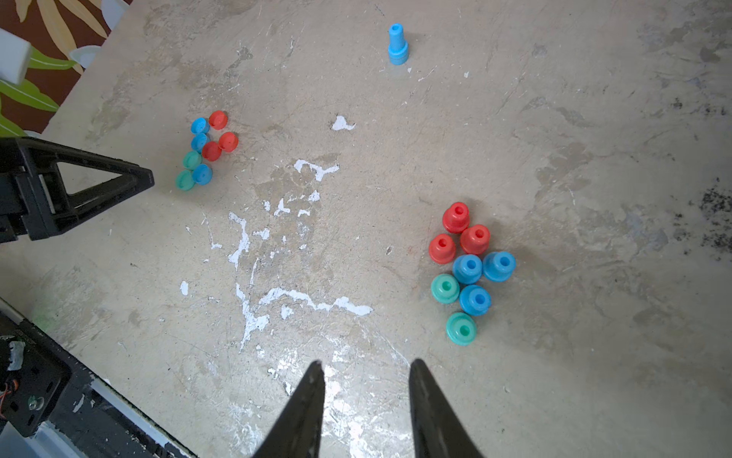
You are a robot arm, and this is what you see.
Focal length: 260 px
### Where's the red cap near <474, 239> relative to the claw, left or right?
right

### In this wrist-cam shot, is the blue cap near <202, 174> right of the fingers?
nope

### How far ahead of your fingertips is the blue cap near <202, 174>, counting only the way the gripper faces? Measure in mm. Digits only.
284

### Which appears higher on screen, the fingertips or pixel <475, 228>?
pixel <475, 228>

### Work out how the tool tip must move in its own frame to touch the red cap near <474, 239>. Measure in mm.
right by 95, down by 22 and forward by 137

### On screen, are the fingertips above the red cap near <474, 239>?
nope

